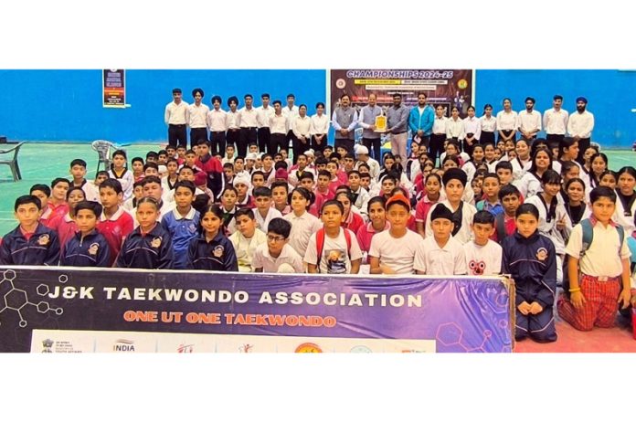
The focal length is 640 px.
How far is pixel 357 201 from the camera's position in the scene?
712 cm

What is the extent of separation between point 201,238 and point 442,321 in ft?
6.13

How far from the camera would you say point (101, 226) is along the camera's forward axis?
5.19m

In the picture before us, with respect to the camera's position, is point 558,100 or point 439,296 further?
point 558,100

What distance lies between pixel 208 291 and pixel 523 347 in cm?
222

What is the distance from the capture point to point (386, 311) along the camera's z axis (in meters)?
3.98

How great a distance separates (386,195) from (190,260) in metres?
2.54

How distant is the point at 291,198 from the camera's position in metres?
6.05

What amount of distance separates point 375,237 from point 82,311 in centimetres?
214

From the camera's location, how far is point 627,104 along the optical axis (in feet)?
44.2

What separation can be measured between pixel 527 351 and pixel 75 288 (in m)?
3.04

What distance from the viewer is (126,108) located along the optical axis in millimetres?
13641

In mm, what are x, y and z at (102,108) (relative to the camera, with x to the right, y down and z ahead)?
(-4503, -2151, 13328)

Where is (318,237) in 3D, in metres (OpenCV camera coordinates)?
(0.00, 0.20, 4.82)

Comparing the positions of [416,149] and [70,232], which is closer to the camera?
[70,232]

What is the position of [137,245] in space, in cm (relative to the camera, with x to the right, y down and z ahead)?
(-131, 25, 463)

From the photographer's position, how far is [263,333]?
4020mm

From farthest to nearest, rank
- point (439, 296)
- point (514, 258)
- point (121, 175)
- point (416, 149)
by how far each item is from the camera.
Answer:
1. point (416, 149)
2. point (121, 175)
3. point (514, 258)
4. point (439, 296)

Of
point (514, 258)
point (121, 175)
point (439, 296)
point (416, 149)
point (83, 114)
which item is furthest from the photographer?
point (83, 114)

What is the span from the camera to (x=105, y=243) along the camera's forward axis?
473 centimetres

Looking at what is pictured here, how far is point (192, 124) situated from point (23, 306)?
7.04 m

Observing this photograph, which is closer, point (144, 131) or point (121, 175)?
point (121, 175)

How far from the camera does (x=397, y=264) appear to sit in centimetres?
475
